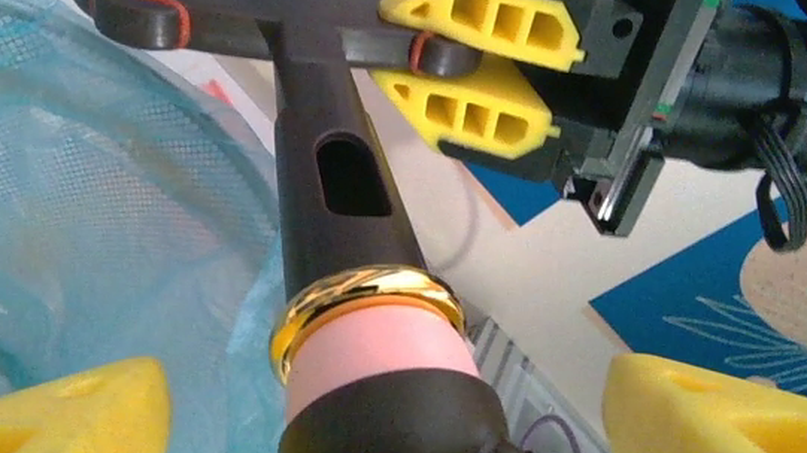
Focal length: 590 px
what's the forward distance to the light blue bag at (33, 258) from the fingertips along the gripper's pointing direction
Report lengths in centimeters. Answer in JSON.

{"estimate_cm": 20.1}

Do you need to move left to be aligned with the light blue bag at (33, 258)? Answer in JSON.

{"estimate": true}

